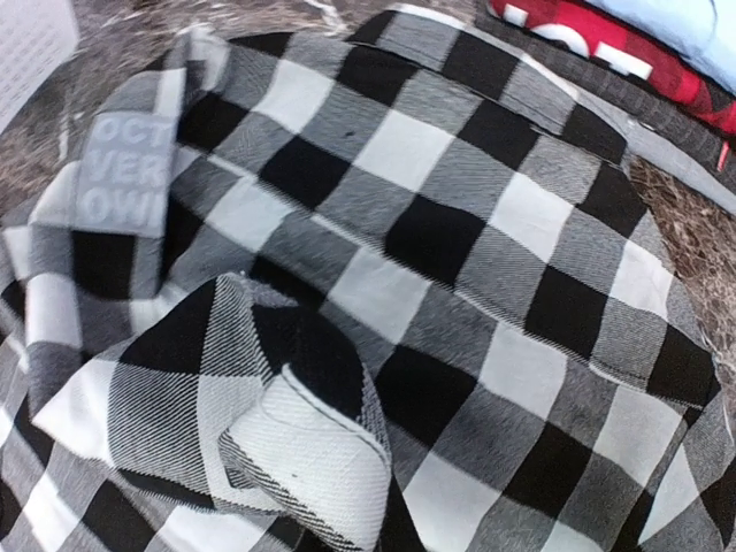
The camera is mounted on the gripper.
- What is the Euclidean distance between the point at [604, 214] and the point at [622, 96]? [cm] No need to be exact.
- 7 cm
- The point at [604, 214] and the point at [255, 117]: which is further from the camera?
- The point at [255, 117]
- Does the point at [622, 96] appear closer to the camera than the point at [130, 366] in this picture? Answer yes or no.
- No
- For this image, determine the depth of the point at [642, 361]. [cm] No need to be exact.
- 16 cm
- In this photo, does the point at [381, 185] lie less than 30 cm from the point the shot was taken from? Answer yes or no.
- Yes
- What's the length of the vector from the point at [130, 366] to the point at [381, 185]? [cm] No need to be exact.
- 15 cm
